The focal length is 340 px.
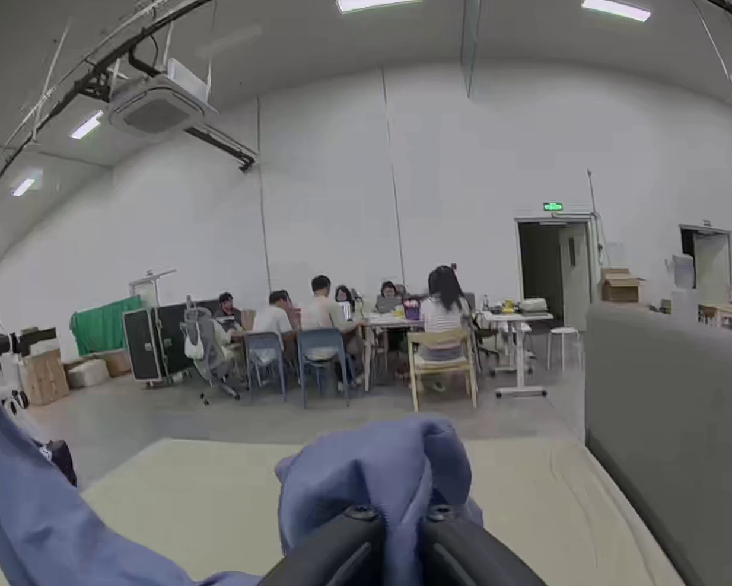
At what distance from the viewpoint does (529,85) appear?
5.279m

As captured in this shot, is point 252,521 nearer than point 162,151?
Yes

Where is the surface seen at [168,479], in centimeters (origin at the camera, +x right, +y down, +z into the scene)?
(-81.2, 69.2, 105.7)

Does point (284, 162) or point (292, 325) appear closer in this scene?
point (292, 325)

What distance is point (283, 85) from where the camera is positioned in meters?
6.031

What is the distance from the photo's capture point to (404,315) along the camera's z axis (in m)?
3.763

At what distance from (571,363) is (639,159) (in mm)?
4744

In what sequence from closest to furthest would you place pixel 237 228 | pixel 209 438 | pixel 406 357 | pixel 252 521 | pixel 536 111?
1. pixel 252 521
2. pixel 209 438
3. pixel 406 357
4. pixel 536 111
5. pixel 237 228

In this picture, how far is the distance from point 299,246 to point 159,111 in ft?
12.054

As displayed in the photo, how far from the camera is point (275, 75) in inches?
222.26

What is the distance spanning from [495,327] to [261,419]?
314.7 centimetres

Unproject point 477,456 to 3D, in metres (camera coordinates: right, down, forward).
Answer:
(0.386, 0.564, 1.036)

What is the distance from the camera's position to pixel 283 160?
6.250 metres

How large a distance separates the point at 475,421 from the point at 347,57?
630.8 cm

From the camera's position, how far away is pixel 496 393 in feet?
9.389

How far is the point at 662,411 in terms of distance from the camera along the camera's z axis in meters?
0.526

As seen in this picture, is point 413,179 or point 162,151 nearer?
point 413,179

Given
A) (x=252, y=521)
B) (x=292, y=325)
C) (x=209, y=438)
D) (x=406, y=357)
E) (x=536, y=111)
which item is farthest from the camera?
(x=536, y=111)

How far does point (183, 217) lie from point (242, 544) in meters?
7.457

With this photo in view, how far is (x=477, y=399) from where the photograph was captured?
286.6 centimetres

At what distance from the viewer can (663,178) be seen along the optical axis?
15.735 feet

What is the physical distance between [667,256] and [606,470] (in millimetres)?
6694

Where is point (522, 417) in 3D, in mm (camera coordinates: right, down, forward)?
(1221, 945, 2316)
